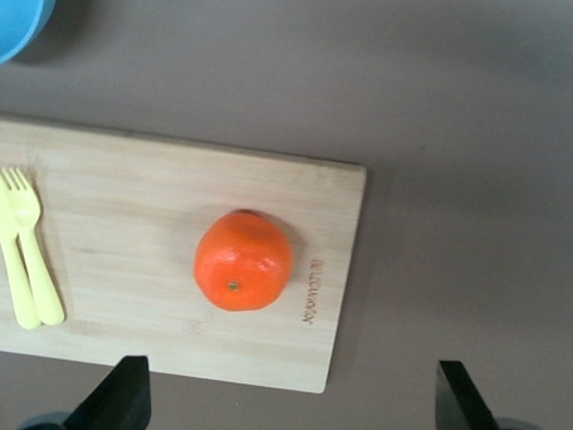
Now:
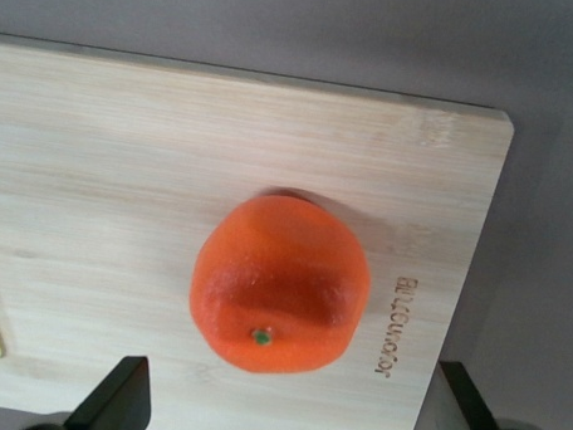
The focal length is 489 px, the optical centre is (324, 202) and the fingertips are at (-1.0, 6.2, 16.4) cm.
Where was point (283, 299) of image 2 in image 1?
[244, 265]
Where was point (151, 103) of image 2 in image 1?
[171, 163]
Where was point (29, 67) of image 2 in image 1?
[104, 144]
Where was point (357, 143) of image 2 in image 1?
[283, 184]
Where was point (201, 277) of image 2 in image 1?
[200, 255]
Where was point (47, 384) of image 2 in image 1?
[91, 339]
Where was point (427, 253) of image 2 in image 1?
[327, 244]
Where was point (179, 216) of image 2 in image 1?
[184, 226]
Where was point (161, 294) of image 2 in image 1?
[171, 274]
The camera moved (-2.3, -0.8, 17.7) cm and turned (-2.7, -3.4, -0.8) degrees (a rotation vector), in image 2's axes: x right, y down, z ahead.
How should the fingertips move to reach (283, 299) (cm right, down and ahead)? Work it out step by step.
In image 1: (244, 265)
Lens distortion: small
Corrected for the turn = (244, 265) rotated by (2.7, 3.4, 0.8) degrees = (273, 240)
Parallax in y = 240 − 299 = -59 px
Pixels from centre = 240 − 202 = 38 px
Depth = (focal length × move down − pixels from centre × move ahead) / parallax = (489 × (-0.8) − 38 × 17.7) / (-59) = (-391.2 − 672.6) / (-59) = -1063.8 / (-59) = 18.0 cm
Right of the camera = (x − centre x) × depth / focal length = (283 − 324) × 18.0 / 489 = -1.5 cm
Down from the camera = (y − centre y) × depth / focal length = (299 − 202) × 18.0 / 489 = 3.6 cm
Offset = (right, down, depth) − fingertips = (-1.5, 3.6, 18.0) − (-1.0, 6.2, 16.4) = (-0.5, -2.6, 1.6) cm
Would the fingertips close on that exact spot? no
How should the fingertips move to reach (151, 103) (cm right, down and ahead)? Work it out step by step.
In image 1: (171, 163)
Lens distortion: small
Corrected for the turn = (171, 163) rotated by (2.7, 3.4, 0.8) degrees = (202, 139)
Parallax in x = 202 − 151 = 51 px
Pixels from centre = 202 − 324 = -122 px
Depth = (focal length × move right − pixels from centre × move ahead) / parallax = (489 × (-2.3) − (-122) × 17.7) / 51 = (-1124.7 − (-2159.4)) / 51 = 1034.7 / 51 = 20.3 cm
Right of the camera = (x − centre x) × depth / focal length = (151 − 324) × 20.3 / 489 = -7.2 cm
Down from the camera = (y − centre y) × depth / focal length = (103 − 202) × 20.3 / 489 = -4.1 cm
Offset = (right, down, depth) − fingertips = (-7.2, -4.1, 20.3) − (-1.0, 6.2, 16.4) = (-6.2, -10.3, 3.9) cm
Would the fingertips close on that exact spot? no
